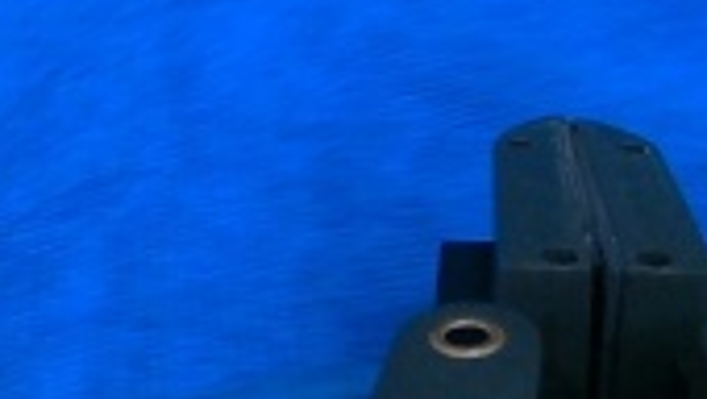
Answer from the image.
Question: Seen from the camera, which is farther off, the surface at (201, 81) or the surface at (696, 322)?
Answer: the surface at (201, 81)

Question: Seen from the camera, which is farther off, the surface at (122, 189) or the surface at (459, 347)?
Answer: the surface at (122, 189)

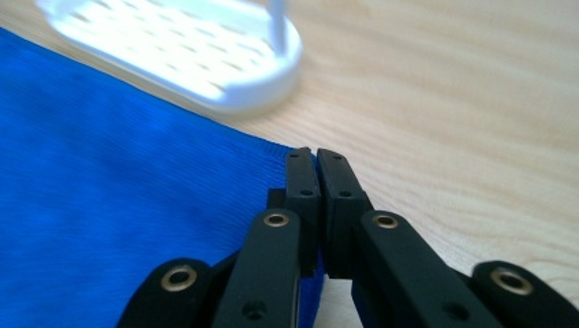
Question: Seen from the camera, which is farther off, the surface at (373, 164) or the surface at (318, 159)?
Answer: the surface at (373, 164)

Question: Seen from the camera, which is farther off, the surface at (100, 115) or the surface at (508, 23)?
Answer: the surface at (508, 23)

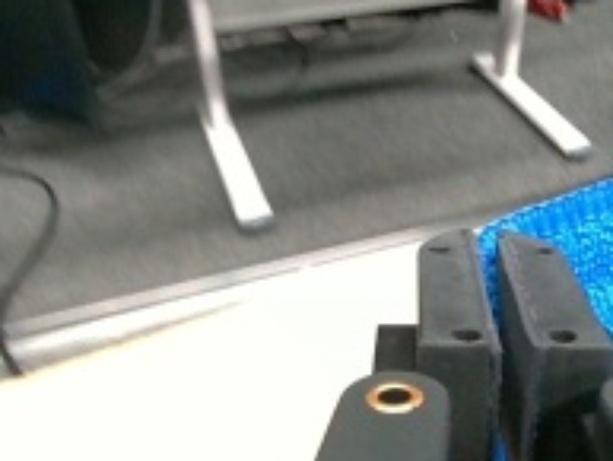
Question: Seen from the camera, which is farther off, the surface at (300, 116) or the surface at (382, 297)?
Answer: the surface at (300, 116)

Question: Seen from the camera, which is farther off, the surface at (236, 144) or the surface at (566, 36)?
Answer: the surface at (566, 36)

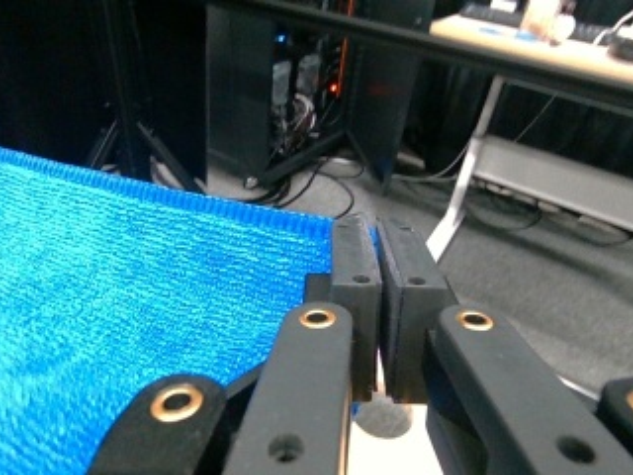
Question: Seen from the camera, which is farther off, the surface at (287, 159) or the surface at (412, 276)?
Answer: the surface at (287, 159)

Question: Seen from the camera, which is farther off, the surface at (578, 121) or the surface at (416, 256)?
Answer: the surface at (578, 121)

